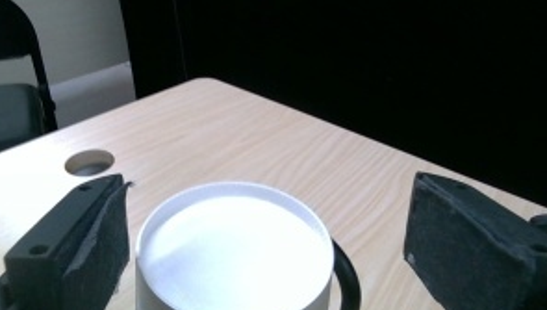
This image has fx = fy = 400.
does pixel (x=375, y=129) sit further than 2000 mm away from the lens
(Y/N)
N
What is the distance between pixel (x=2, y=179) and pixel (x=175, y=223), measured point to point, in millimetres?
324 mm
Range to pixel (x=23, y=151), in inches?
15.8 in
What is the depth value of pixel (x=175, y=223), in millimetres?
129 mm
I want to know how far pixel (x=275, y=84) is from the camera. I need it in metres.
1.306 m
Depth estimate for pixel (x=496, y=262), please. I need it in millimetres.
74 mm
